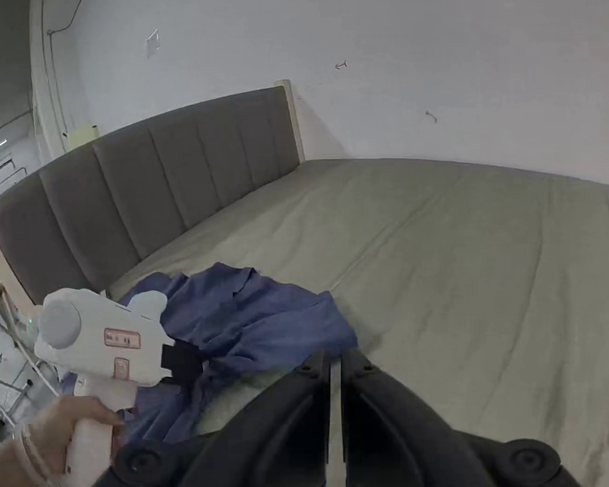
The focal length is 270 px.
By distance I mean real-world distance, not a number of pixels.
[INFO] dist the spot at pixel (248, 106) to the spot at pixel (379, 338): 89 cm.
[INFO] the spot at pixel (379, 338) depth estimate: 31 cm.
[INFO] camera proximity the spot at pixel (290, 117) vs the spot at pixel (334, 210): The spot at pixel (334, 210).
